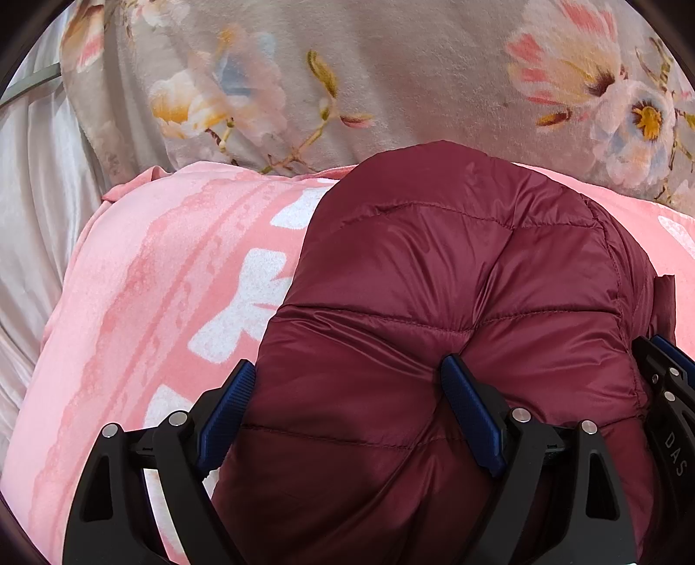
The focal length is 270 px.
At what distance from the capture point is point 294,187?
0.324 meters

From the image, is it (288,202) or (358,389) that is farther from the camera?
(288,202)

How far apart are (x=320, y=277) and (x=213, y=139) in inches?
15.18

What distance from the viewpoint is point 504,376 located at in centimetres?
8.8

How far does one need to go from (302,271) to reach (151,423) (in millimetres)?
150

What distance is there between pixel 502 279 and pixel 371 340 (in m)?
0.066

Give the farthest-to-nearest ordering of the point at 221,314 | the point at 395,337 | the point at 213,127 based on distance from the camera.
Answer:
the point at 213,127 > the point at 221,314 > the point at 395,337

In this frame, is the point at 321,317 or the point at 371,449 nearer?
the point at 371,449

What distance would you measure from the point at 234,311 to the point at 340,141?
0.864 ft

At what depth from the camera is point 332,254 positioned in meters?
0.124

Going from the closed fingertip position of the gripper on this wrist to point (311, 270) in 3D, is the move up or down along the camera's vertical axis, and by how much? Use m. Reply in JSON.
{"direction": "up", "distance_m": 0.044}

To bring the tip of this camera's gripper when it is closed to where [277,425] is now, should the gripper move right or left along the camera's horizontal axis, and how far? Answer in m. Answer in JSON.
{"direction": "left", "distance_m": 0.026}

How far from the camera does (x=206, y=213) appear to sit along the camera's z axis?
266 mm

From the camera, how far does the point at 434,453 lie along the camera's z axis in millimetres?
80

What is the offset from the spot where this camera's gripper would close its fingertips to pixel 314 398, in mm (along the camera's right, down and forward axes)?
(-12, 3, -41)

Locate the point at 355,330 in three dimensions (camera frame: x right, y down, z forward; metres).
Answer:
(0.002, 0.015, 0.104)

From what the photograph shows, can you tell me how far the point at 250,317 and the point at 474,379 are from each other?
161mm

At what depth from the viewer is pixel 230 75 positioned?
0.819ft

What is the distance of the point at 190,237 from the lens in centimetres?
24.2

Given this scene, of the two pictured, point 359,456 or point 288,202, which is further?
point 288,202

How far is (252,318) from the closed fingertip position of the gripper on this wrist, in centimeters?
9.7

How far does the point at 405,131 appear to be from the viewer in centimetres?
28.9

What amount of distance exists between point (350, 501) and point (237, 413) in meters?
0.051

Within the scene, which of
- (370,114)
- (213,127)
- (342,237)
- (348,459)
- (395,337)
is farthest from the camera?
(213,127)

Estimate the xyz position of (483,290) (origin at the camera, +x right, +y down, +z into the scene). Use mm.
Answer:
(60, 0, 110)

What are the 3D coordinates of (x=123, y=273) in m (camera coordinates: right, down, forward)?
(-0.243, -0.019, 0.214)

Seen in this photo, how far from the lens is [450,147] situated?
0.464 feet
